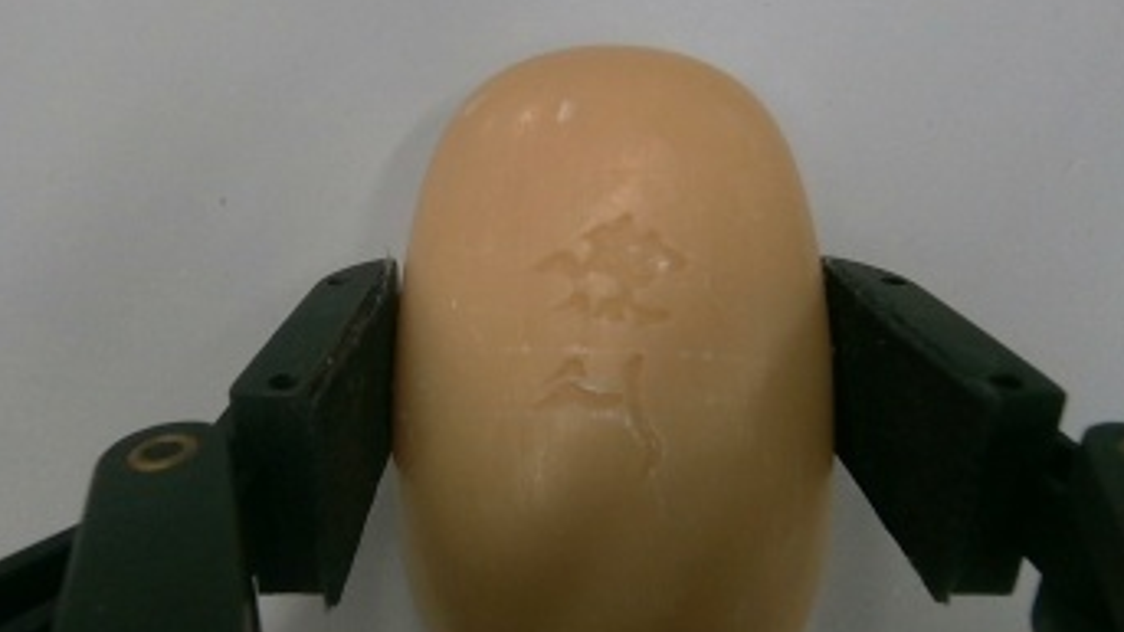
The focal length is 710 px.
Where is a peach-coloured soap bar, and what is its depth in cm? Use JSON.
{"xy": [614, 371], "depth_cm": 7.6}
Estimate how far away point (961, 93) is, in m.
0.119
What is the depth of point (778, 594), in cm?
7.7
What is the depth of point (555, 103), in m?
0.086
